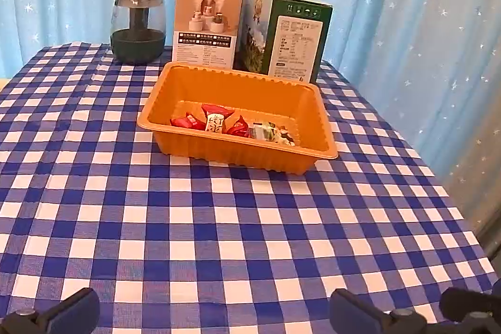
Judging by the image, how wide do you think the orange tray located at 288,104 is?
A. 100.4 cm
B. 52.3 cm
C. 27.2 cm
C. 27.2 cm
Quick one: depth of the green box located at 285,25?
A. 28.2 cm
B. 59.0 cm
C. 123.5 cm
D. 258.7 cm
B. 59.0 cm
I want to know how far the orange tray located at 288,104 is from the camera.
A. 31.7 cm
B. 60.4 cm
B. 60.4 cm
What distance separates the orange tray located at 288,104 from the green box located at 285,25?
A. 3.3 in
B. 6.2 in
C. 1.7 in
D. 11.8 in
B. 6.2 in
